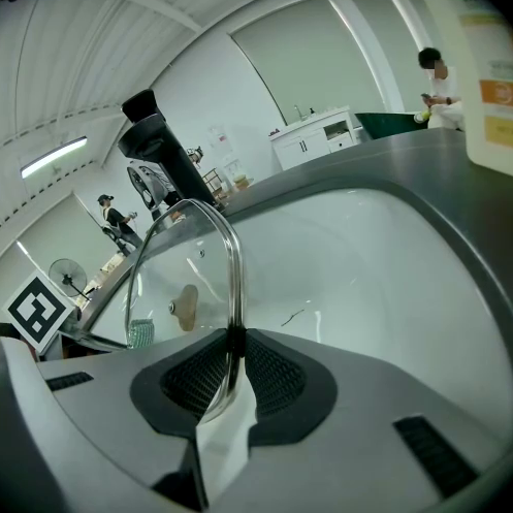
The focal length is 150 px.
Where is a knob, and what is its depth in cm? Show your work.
Position in the image: (186, 306)
Opposite edges: (169, 305), (196, 308)
Span in the image = √((196 − 169)² + (308 − 305)²) = 27 px
Physical span ≈ 3.9 cm
Distance = focal length × physical span / span in the image = 150 × 3.9 / 27 = 21.7 cm
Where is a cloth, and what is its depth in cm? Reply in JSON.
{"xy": [141, 332], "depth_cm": 18.8}
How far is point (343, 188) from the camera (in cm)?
12.0
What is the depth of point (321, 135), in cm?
142.2
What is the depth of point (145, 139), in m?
0.150
